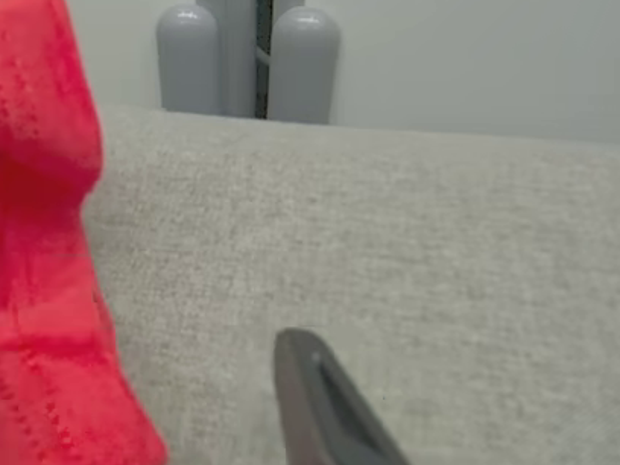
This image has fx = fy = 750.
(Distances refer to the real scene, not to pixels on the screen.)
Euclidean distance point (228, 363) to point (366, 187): 6.8 cm
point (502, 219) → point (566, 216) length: 1.4 cm
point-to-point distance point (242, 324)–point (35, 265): 4.0 cm
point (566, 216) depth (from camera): 18.0 cm
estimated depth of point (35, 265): 12.5 cm
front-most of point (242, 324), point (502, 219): point (242, 324)
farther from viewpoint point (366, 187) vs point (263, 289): point (366, 187)
